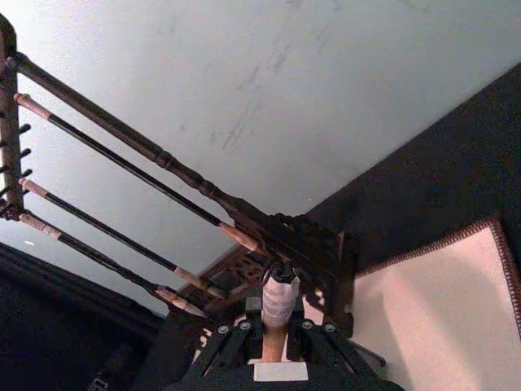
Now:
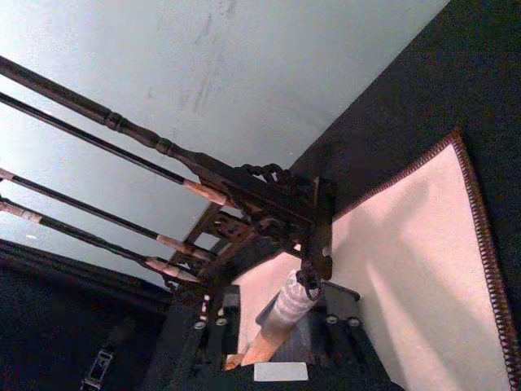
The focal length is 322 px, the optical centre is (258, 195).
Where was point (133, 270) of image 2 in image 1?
[126, 289]
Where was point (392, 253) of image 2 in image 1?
[422, 324]
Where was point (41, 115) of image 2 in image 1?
[100, 147]
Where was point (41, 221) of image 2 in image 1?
[59, 238]
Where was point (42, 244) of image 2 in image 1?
[38, 252]
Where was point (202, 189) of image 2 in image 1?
[236, 233]
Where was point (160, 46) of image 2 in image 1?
[204, 86]
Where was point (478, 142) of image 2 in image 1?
[515, 230]
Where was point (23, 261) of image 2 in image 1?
[15, 267]
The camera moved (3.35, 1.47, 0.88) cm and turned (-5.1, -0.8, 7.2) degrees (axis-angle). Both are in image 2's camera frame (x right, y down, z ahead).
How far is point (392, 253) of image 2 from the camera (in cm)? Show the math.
Match in image 1: (422, 324)
Lens distortion: small
Corrected for the turn = (422, 324) rotated by (5.1, 0.8, -7.2) degrees = (436, 272)
Shift in x = 436 - 392 = 44 px
Pixels from centre = 436 - 258 = 178 px
Depth = (focal length × move right - pixels from centre × move ahead) / shift = (322 × 3.35 - 178 × 0.88) / 44 = (1078.7 - 156.64) / 44 = 922.06 / 44 = 21.0 cm
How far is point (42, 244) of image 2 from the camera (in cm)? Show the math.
Match in image 1: (38, 252)
Lens distortion: small
Corrected for the turn = (38, 252) rotated by (5.1, 0.8, -7.2) degrees = (55, 249)
Shift in x = 55 - 42 = 13 px
Pixels from centre = 55 - 258 = -203 px
Depth = (focal length × move right - pixels from centre × move ahead) / shift = (322 × 3.35 - (-203) × 0.88) / 13 = (1078.7 - (-178.64)) / 13 = 1257.34 / 13 = 96.7 cm
